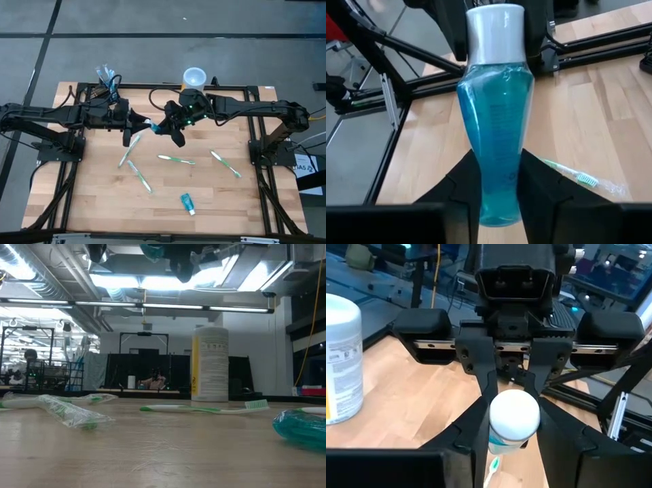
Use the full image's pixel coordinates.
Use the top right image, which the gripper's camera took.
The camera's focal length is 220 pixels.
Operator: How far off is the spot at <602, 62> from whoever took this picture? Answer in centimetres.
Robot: 50.1 centimetres
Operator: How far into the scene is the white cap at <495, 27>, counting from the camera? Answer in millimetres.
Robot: 79 millimetres
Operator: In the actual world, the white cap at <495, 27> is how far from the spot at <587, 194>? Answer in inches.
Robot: 2.5 inches
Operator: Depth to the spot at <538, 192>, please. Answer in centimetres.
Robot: 7.4 centimetres
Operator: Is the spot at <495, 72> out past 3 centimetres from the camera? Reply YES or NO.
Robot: YES
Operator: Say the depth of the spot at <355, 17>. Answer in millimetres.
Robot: 457 millimetres
